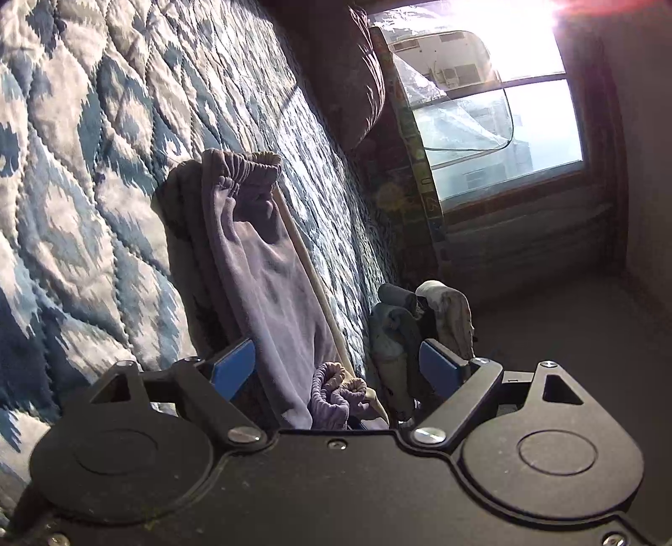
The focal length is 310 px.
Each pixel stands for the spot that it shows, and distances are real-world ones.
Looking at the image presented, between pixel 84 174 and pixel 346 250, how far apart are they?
0.54 m

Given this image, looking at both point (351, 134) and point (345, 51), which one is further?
point (351, 134)

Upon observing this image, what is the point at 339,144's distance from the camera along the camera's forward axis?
47.07 inches

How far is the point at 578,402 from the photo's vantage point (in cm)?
6.5

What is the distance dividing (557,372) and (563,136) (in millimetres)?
2340

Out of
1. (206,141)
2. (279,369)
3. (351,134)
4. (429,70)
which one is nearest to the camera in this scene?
(279,369)

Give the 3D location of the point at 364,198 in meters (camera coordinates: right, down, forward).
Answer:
(0.136, -0.359, 1.533)

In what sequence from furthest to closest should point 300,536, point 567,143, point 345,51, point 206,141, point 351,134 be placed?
point 567,143, point 351,134, point 345,51, point 206,141, point 300,536

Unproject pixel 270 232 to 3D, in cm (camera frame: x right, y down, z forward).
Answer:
(-5.4, -3.1, 24.7)

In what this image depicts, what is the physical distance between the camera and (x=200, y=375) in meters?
0.09

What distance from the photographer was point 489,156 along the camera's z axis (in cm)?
169.3

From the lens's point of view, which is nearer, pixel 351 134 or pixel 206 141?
pixel 206 141

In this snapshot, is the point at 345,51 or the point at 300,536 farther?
the point at 345,51

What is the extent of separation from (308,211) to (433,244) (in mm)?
1595

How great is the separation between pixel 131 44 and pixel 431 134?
1759 millimetres

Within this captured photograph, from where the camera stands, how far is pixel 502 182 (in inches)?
71.16

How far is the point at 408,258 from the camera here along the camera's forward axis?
197.3cm

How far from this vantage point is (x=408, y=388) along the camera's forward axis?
0.61 metres

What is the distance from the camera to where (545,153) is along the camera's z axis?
5.513 feet

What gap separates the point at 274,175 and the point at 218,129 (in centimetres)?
6.8

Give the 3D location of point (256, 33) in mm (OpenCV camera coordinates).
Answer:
(-155, -457, 460)

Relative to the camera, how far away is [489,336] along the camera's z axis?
1.88 meters

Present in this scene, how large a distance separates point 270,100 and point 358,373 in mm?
439
